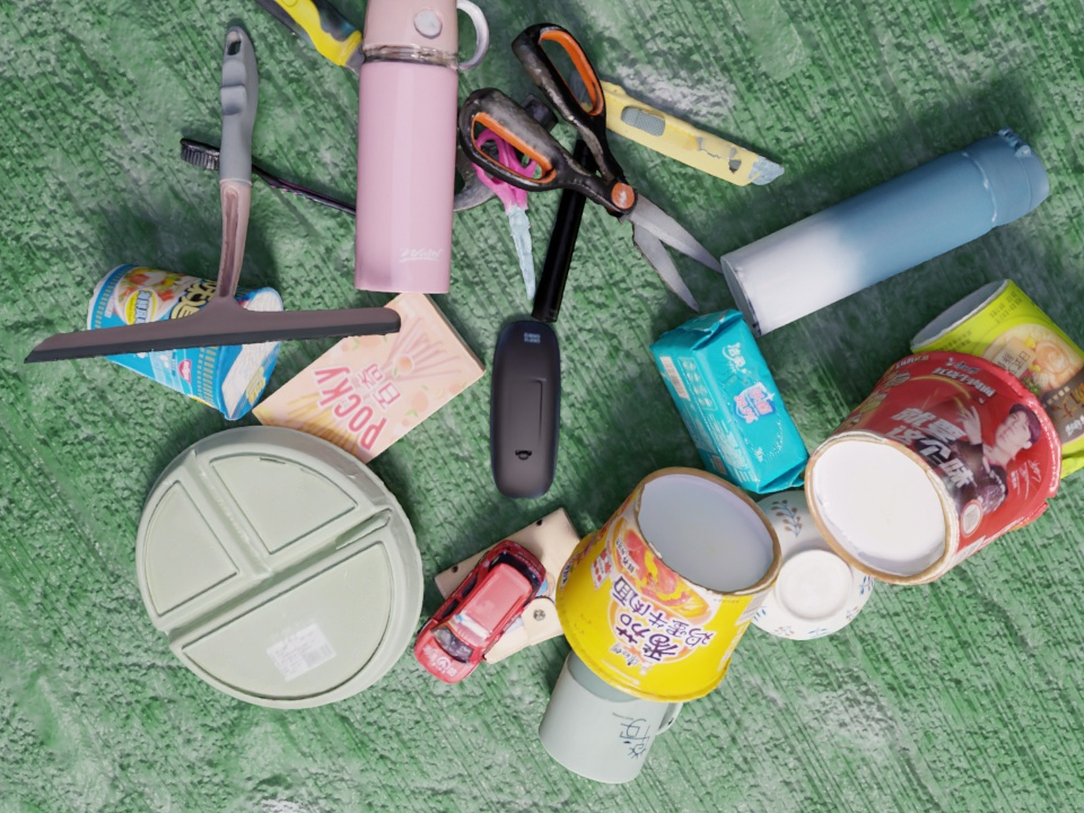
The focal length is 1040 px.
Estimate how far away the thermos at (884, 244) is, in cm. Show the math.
Edges: (733, 298), (1040, 159)
Real size parallel to the image plane ≈ 23.4 cm
Apparent size = √((1040 − 733)² + (298 − 159)²) = 337 px
Depth = focal length × real size / apparent size = 1040 × 23.4 / 337 = 72.2 cm
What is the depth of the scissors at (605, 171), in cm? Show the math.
Edges: (522, 30), (698, 309)
Real size parallel to the image plane ≈ 22.8 cm
Apparent size = √((698 − 522)² + (309 − 30)²) = 330 px
Depth = focal length × real size / apparent size = 1040 × 22.8 / 330 = 71.9 cm
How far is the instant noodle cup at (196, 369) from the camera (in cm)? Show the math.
Edges: (86, 325), (278, 358)
Real size parallel to the image plane ≈ 13.8 cm
Apparent size = √((278 − 86)² + (358 − 325)²) = 195 px
Depth = focal length × real size / apparent size = 1040 × 13.8 / 195 = 73.6 cm
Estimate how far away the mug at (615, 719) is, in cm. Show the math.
Edges: (559, 675), (670, 726)
Real size parallel to the image plane ≈ 9.2 cm
Apparent size = √((670 − 559)² + (726 − 675)²) = 122 px
Depth = focal length × real size / apparent size = 1040 × 9.2 / 122 = 78.4 cm
